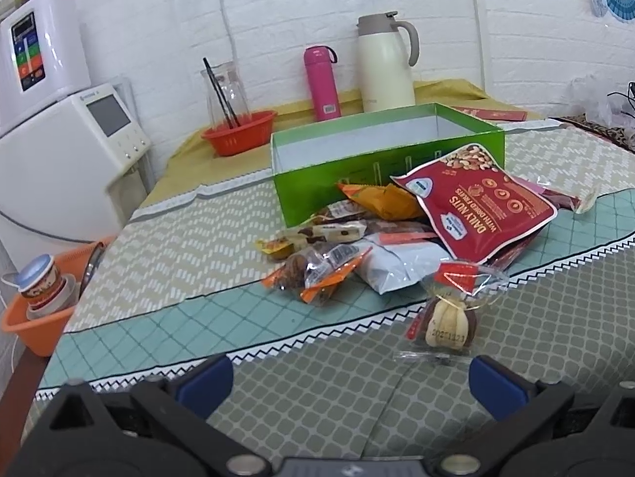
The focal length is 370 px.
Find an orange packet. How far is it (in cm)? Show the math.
Position in the image: (388, 202)
Opposite edges: (380, 217), (381, 186)
Size in the image = √((381 - 380)² + (217 - 186)²) = 31 px
Real size ≈ 3.0 cm
Depth = focal length · real size / size in the image = 370 · 3.0 / 31 = 35.8 cm
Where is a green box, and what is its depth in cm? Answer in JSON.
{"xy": [325, 149], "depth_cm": 57.1}
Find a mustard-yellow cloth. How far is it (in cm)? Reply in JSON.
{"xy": [195, 164], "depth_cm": 75.8}
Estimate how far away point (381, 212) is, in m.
0.344
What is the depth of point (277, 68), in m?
0.814
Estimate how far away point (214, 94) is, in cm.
69.9
